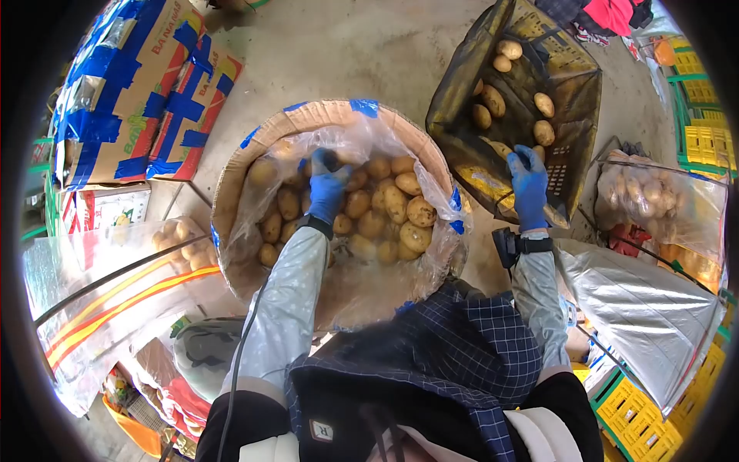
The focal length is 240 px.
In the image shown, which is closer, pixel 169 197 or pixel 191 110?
pixel 191 110

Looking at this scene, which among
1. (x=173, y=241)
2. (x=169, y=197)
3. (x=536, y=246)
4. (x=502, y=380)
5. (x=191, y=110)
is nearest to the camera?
(x=502, y=380)

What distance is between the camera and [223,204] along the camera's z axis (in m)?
0.391

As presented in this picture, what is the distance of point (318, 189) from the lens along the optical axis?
1.406ft

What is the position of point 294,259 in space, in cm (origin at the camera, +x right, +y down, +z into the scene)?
(-13.4, 3.3, 34.4)

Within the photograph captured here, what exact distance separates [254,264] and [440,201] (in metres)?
0.427

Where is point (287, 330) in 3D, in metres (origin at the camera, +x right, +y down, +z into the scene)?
(-0.129, 0.126, 0.288)

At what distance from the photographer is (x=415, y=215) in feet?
1.606

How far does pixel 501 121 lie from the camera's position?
1.896 feet

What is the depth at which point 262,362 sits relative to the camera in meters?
0.213

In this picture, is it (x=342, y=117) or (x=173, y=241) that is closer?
(x=342, y=117)

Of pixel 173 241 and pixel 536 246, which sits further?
pixel 173 241

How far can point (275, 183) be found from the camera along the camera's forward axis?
17.69 inches

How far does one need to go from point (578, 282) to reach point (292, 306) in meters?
0.790

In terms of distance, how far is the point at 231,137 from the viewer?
55.8 centimetres

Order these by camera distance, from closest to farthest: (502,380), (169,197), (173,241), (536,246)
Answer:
(502,380)
(536,246)
(173,241)
(169,197)

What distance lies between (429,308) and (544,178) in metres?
0.310

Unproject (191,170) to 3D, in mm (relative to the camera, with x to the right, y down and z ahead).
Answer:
(-589, -209, 533)

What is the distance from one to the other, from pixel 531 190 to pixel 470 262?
0.392 meters

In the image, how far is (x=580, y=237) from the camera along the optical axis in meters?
0.693

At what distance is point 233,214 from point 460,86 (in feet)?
1.731

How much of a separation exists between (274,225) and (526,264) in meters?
0.568

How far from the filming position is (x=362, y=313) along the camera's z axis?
430 millimetres
